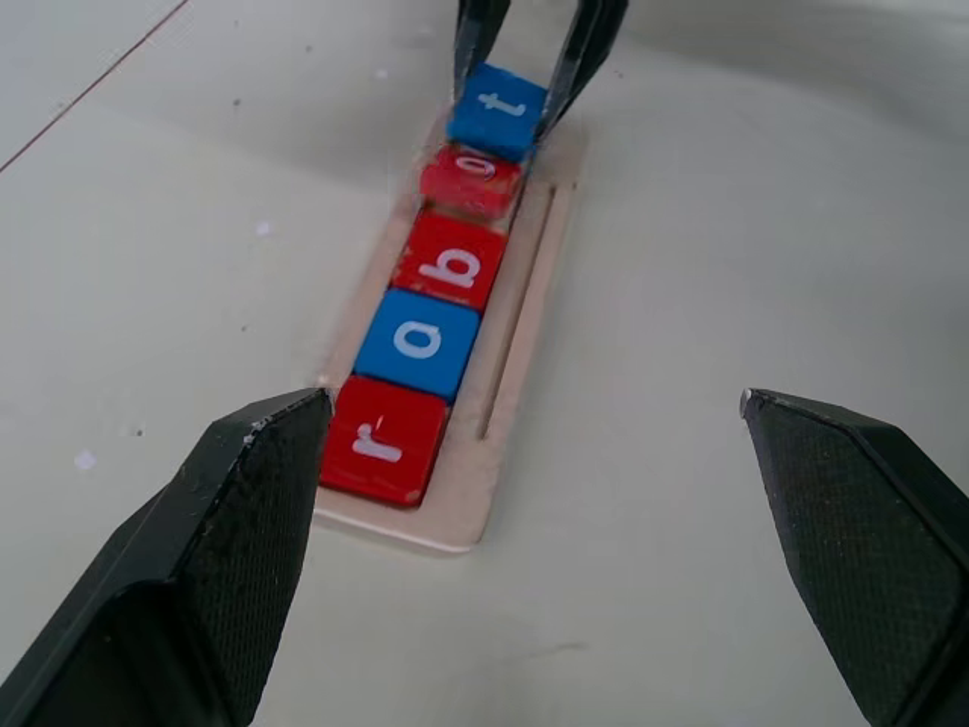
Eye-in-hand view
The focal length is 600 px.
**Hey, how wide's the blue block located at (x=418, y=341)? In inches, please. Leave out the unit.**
1.2

